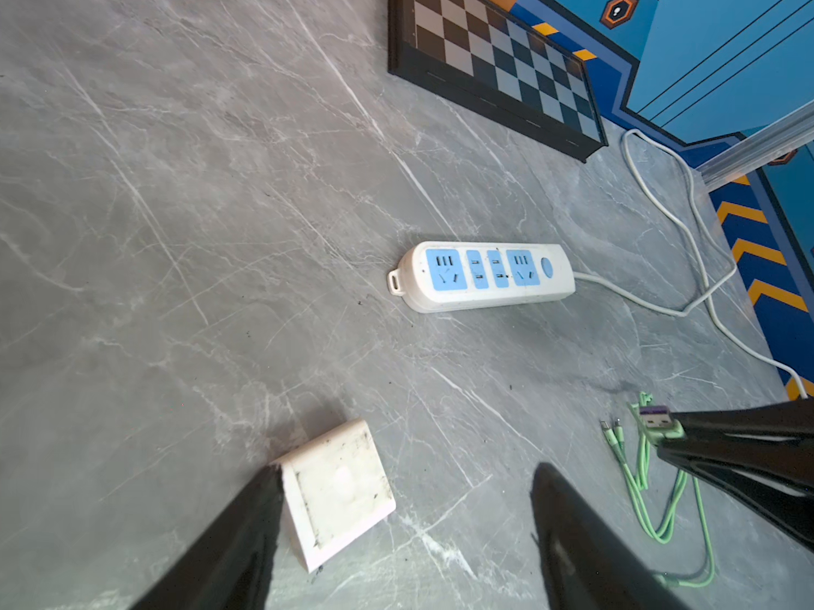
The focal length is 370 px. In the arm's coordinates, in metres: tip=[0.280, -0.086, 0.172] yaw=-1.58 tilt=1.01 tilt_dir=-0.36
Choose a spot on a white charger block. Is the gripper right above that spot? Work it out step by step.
White charger block: pixel (335, 481)
Going straight down, the gripper lands at: (284, 474)
Gap right in the image ≈ 0.022 m
Gap up in the image ≈ -0.004 m
Image right, in the arm's axes = (cos(yaw), sin(yaw)) = (cos(-1.58), sin(-1.58)) = (-0.009, -1.000)
Image up, in the arm's axes = (-sin(yaw), cos(yaw)) = (1.000, -0.009)
Move = gap right × image right + gap up × image up = 0.022 × (-0.009, -1.000) + (-0.004) × (1.000, -0.009) = (-0.004, -0.022) m
New position = tip + move = (0.280, -0.086) + (-0.004, -0.022) = (0.276, -0.108) m
Length of the move = √((-0.004)² + (-0.022)²) = 0.022 m
Lined up (within 0.02 m)? 0.022 ≥ 0.02, so no
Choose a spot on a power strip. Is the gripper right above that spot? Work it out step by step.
Power strip: pixel (447, 275)
Going straight down, the gripper lands at: (284, 474)
Gap right in the image ≈ 0.104 m
Gap up in the image ≈ 0.134 m
Image right, in the arm's axes = (cos(yaw), sin(yaw)) = (cos(-1.58), sin(-1.58)) = (-0.009, -1.000)
Image up, in the arm's axes = (-sin(yaw), cos(yaw)) = (1.000, -0.009)
Move = gap right × image right + gap up × image up = 0.104 × (-0.009, -1.000) + 0.134 × (1.000, -0.009) = (0.133, -0.105) m
New position = tip + move = (0.280, -0.086) + (0.133, -0.105) = (0.413, -0.191) m
Length of the move = √(0.133² + (-0.105)²) = 0.169 m
Lined up (within 0.02 m)? 0.169 ≥ 0.02, so no
